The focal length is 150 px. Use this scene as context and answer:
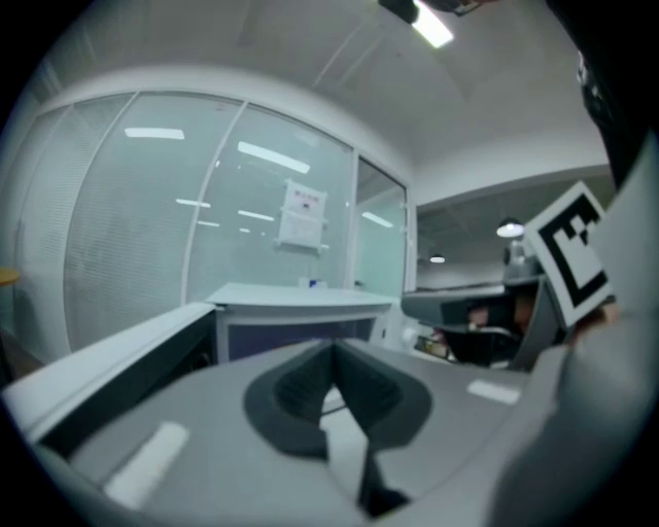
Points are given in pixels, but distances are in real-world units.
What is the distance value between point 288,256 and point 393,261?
4.371 ft

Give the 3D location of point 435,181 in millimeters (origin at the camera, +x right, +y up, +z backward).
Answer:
(1318, 1046, -1614)

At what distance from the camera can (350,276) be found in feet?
4.064

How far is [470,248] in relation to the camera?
4.295 meters

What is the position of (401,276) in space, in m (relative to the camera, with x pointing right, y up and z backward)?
(0.825, -0.145, -1.730)

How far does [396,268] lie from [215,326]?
6.187ft

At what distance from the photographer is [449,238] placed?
4.785m

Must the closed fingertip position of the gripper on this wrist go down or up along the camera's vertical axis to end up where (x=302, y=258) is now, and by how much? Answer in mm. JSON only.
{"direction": "up", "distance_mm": 89}

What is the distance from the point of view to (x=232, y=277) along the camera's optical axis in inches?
32.58

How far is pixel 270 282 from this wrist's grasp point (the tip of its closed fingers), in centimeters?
92.1

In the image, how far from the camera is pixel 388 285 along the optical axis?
183.8cm

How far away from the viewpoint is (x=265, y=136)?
91.2 cm

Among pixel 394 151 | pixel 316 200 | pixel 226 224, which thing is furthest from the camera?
pixel 394 151

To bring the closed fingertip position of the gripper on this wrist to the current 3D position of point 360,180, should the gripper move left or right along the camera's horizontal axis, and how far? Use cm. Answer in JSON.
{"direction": "right", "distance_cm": 30.9}

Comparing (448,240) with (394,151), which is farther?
(448,240)

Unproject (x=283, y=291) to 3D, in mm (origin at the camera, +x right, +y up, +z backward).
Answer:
(-111, -65, -353)

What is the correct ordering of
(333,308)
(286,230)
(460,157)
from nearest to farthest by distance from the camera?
(333,308) → (286,230) → (460,157)

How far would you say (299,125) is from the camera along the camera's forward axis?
3.439 ft

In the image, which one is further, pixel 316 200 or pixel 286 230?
pixel 316 200

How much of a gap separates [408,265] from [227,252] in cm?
174.5

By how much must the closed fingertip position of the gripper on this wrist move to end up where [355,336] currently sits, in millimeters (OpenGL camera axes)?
(53, -124, -249)

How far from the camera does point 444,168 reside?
1.504 metres

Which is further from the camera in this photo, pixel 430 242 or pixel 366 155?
pixel 430 242

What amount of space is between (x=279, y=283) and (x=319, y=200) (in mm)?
679

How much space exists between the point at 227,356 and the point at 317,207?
1094mm

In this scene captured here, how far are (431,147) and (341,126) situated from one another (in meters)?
1.388

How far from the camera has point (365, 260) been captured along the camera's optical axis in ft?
6.780
